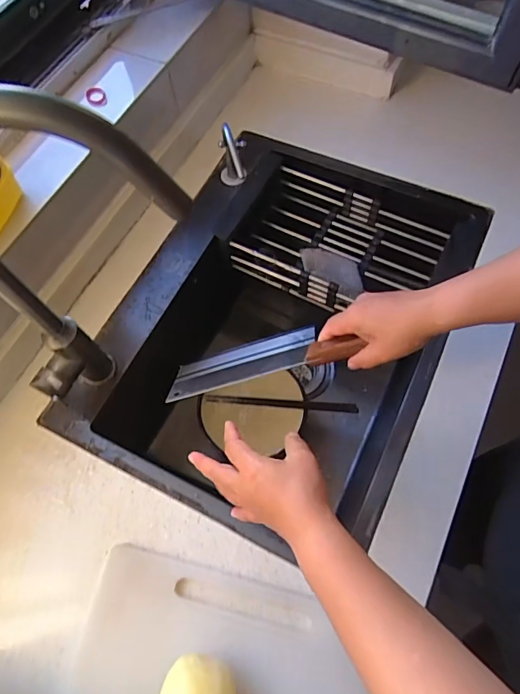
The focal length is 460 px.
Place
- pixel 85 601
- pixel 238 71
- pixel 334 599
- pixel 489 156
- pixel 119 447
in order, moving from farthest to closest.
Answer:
pixel 489 156 → pixel 238 71 → pixel 119 447 → pixel 85 601 → pixel 334 599

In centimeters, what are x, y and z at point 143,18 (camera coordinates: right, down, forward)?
(-17.8, -50.2, 70.1)

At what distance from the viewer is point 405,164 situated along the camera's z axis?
1.02 metres

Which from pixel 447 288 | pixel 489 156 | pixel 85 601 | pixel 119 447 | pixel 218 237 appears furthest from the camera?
pixel 489 156

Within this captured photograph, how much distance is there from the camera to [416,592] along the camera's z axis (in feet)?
1.63

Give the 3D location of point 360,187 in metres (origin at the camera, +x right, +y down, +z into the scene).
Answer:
(0.166, -0.262, 0.756)

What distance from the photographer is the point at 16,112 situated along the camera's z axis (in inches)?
10.74

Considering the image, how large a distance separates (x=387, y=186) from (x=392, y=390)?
1.105 ft

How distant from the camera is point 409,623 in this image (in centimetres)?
31.7

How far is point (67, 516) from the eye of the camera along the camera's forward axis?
0.56m

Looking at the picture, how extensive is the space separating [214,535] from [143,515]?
8.9cm

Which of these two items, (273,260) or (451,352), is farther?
(273,260)

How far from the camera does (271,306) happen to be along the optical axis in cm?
103.6

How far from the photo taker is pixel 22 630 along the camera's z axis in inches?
19.91

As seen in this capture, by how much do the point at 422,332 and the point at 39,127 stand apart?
36.4 cm

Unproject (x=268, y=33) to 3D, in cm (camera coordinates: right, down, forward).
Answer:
(1.5, -55.6, 81.3)

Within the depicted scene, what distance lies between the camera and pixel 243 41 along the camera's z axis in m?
0.82

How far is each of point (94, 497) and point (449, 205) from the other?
674 mm

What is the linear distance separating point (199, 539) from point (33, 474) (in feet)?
0.78

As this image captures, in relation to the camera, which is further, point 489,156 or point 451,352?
point 489,156

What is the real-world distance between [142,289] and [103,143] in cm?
40.2

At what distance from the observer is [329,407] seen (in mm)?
733

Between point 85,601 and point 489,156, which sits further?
point 489,156
